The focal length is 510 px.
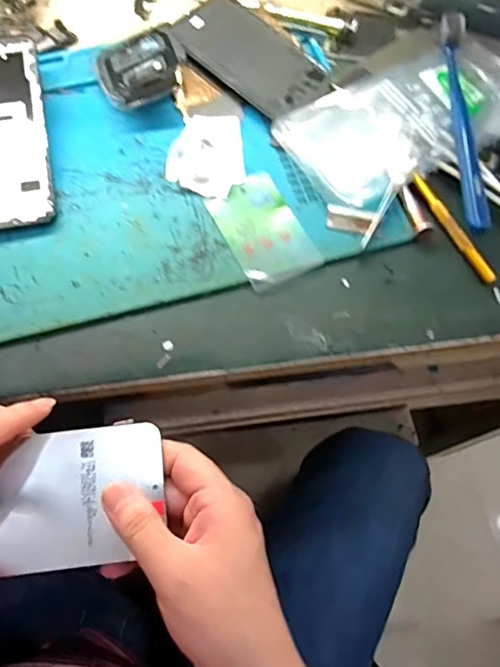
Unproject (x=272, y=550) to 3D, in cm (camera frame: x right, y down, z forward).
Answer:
(2.2, 22.0, 52.0)

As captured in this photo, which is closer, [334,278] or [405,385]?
[334,278]

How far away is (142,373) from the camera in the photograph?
1.026 feet

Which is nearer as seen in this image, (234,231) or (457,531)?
(234,231)

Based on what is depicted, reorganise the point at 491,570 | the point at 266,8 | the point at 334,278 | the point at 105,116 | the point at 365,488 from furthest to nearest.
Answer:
the point at 491,570
the point at 365,488
the point at 266,8
the point at 105,116
the point at 334,278

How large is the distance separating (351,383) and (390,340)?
5.73 inches

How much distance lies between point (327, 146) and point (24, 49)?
0.242 metres

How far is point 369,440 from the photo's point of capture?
0.564 meters

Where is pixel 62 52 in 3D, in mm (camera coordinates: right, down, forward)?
(-158, -237, 412)

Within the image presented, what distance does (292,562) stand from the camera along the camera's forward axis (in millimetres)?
505

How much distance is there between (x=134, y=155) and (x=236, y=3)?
17.1cm

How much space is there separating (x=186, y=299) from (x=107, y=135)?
0.153 metres

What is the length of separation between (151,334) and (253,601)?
164 mm

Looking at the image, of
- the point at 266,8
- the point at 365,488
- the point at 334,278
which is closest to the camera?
the point at 334,278

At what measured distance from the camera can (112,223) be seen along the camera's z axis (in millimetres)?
352

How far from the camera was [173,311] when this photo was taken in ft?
1.085

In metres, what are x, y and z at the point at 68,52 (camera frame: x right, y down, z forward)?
(-0.153, -0.237, 0.411)

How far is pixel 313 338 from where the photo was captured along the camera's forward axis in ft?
1.071

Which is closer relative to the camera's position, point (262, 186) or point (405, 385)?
point (262, 186)

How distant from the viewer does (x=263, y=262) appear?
1.139 feet

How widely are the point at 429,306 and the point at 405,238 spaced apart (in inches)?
2.06

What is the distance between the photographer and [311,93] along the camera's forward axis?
39.9 centimetres

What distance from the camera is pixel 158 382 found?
315mm
